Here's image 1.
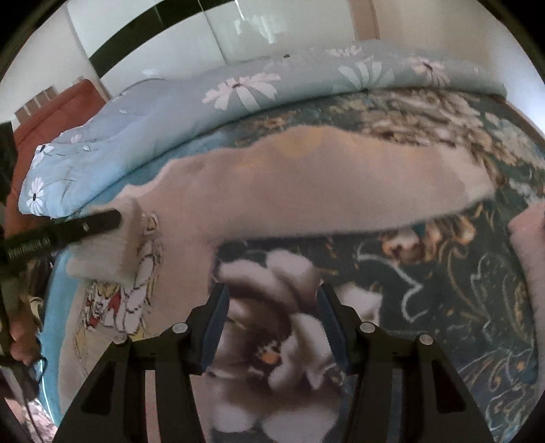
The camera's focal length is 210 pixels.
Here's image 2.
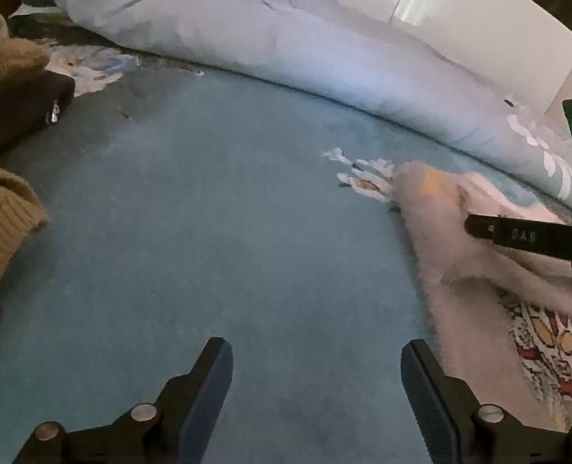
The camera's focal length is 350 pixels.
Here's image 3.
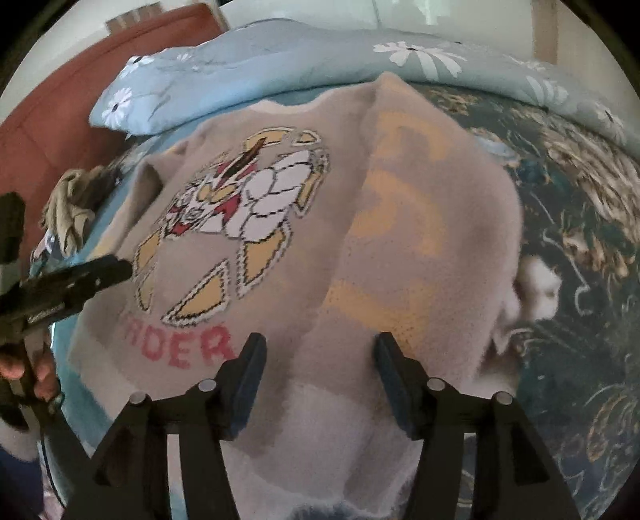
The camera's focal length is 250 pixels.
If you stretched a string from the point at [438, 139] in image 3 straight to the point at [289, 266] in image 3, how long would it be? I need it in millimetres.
142 mm
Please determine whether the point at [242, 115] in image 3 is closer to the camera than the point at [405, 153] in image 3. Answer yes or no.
no
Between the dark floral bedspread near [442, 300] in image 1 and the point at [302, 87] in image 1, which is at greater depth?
the point at [302, 87] in image 1
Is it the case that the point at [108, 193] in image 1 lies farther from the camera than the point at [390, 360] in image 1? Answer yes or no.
yes
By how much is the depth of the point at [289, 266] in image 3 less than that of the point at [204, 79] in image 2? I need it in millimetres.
254 mm
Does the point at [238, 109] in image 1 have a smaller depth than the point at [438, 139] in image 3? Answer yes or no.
no
